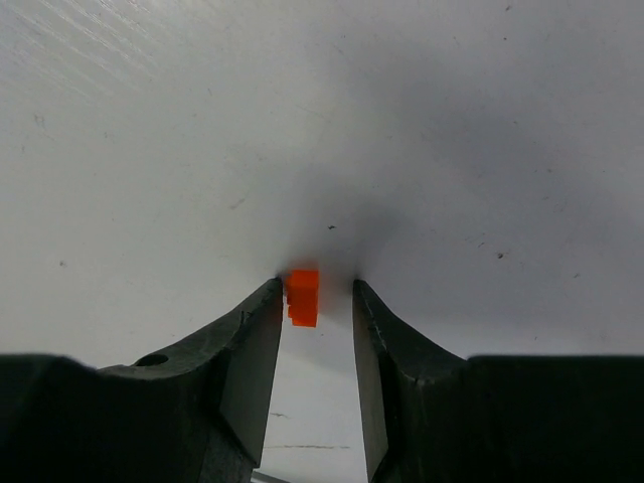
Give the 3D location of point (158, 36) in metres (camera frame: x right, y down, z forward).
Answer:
(-0.042, -0.049, 0.095)

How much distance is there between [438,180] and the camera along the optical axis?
0.117 metres

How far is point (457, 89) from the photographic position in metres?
0.099

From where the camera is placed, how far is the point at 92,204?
0.431 feet

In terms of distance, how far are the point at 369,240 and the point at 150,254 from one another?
0.264 ft

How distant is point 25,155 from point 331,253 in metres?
0.101

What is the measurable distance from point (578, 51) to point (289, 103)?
71 mm

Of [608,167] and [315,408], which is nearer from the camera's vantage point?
[608,167]

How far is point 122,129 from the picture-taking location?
4.42 inches

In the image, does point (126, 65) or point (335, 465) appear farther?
point (335, 465)

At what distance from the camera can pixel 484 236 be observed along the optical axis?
0.427ft

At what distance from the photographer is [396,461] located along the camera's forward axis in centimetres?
6.6

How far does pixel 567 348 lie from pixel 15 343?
25.8 cm

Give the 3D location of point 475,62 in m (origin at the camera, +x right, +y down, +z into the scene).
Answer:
(0.035, -0.043, 0.095)

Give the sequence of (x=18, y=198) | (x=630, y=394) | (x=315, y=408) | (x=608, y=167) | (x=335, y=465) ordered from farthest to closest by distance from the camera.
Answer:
(x=335, y=465) > (x=315, y=408) > (x=18, y=198) > (x=608, y=167) > (x=630, y=394)

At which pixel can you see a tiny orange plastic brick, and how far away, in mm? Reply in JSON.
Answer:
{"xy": [303, 296], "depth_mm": 151}

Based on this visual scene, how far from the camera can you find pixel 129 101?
0.349ft

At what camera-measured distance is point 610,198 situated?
117mm
